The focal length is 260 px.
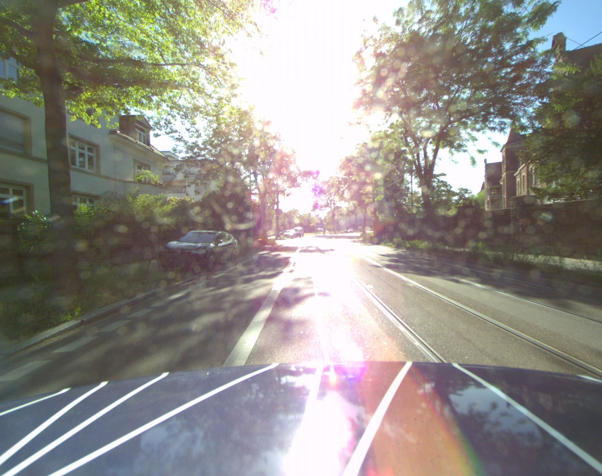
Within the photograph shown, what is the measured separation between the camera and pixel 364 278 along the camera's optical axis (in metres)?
8.57

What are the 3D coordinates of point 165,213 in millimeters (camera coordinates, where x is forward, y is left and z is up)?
(19032, 9401, 1744)

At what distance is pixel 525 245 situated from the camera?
11.6 metres

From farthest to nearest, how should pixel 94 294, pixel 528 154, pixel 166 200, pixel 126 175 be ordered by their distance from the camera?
pixel 166 200, pixel 126 175, pixel 528 154, pixel 94 294

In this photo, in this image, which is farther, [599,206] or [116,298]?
[599,206]

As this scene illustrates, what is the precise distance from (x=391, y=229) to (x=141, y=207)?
26555mm

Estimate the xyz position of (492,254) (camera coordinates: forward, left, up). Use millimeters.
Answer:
(9061, -7126, -607)

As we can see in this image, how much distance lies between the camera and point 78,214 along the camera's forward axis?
14.1 meters

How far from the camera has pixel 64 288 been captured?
566 cm

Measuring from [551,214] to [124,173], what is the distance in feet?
83.2

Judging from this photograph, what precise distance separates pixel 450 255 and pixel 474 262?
1.84 m

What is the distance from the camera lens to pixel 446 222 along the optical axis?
1891 cm

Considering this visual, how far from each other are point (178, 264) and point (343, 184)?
39.7 metres

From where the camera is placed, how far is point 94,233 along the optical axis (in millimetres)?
10685

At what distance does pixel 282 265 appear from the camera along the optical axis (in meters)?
12.5

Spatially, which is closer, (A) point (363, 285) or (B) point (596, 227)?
(A) point (363, 285)

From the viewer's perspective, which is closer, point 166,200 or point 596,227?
point 596,227

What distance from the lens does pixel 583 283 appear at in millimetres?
6191

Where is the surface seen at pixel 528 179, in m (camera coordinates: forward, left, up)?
(39.08, -37.10, 9.44)

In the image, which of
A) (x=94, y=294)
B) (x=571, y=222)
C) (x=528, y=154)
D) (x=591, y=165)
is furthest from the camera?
(x=528, y=154)

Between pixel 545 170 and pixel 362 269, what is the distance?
15845 millimetres

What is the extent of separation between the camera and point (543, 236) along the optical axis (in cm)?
1069

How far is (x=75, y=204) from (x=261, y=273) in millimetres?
13189
